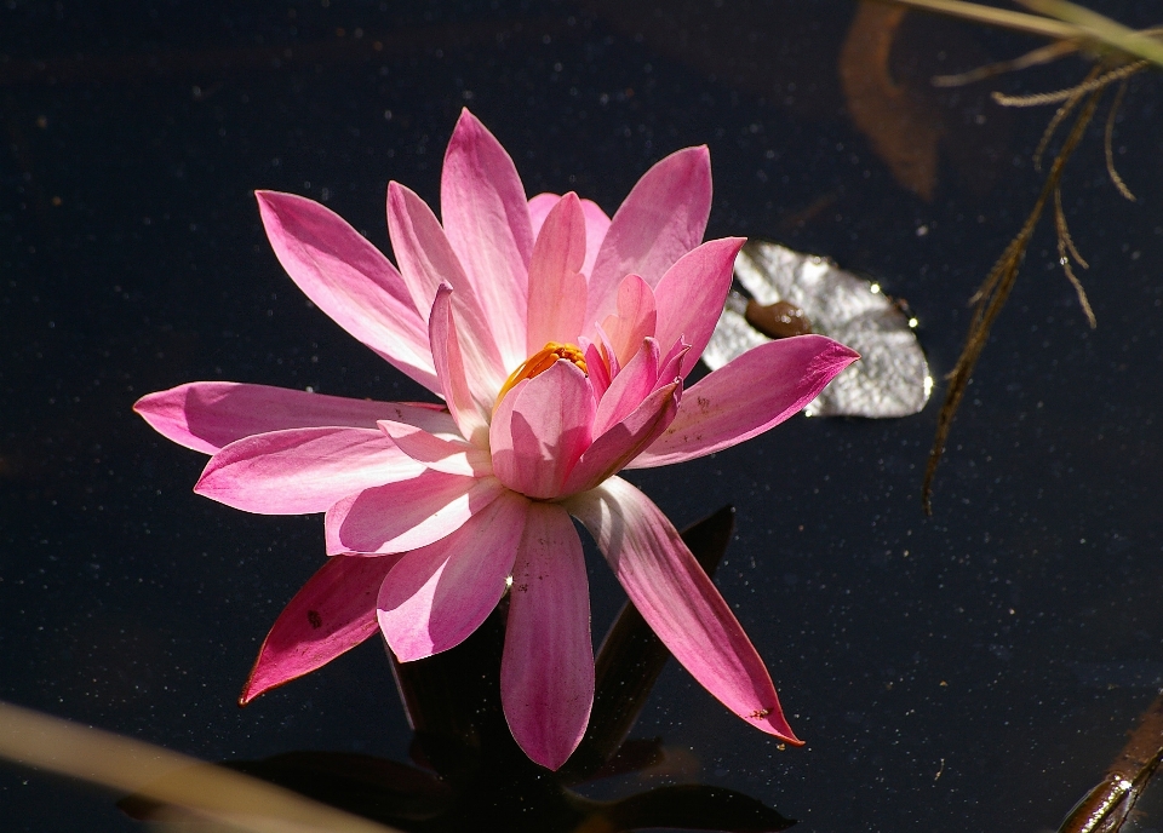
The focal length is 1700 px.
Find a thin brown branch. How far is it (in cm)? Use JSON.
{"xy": [997, 300], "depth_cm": 38.6}
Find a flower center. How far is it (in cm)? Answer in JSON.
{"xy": [542, 365], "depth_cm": 37.3}
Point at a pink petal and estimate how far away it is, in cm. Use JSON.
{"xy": [247, 413], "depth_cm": 36.5}
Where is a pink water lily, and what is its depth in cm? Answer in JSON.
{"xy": [503, 431], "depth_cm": 35.0}
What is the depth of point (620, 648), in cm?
38.4
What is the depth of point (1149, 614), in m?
0.40
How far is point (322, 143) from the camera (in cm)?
48.1
